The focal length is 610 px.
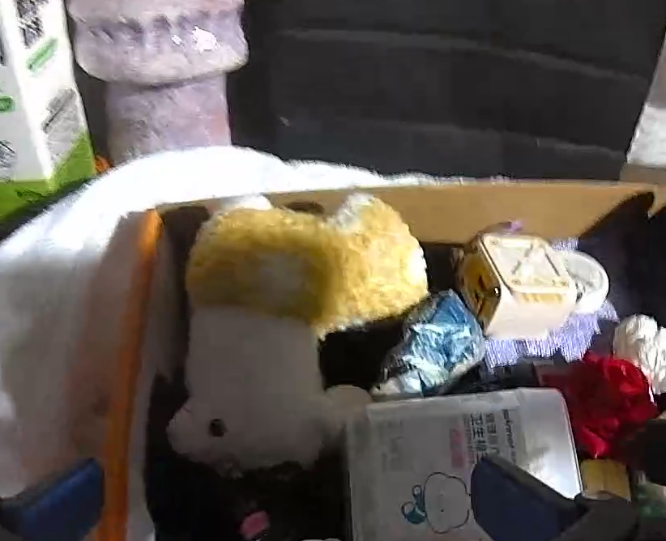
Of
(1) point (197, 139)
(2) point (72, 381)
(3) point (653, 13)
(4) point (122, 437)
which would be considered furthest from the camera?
(1) point (197, 139)

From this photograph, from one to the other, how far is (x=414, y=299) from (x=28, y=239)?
0.585 ft

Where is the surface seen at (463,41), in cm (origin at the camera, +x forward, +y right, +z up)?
(35.4, 8.3, 14.3)

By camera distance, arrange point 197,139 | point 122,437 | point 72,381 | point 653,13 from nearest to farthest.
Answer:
point 122,437 < point 72,381 < point 653,13 < point 197,139

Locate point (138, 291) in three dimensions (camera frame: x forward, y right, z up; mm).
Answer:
(236, -78, -8)

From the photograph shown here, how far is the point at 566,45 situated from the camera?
34.6 cm

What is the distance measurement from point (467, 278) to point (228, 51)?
0.697 ft

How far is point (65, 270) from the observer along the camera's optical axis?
25.2cm

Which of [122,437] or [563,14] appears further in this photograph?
[563,14]

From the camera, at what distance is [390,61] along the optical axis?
0.36 metres

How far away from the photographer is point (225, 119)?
0.41 meters

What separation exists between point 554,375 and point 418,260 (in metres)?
0.08

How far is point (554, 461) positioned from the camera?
19.4 cm

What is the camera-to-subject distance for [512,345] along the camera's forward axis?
0.873 ft

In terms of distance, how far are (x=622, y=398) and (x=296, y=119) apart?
0.26m

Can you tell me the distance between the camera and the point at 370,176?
0.38 m

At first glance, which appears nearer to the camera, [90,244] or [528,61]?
[90,244]

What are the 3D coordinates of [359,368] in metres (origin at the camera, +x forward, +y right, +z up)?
(0.245, 0.011, -0.040)

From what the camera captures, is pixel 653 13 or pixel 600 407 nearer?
pixel 600 407

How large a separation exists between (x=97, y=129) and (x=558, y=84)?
326mm

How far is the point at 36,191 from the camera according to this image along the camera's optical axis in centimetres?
35.8

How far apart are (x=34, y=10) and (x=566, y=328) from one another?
1.115 feet

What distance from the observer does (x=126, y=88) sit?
0.38m
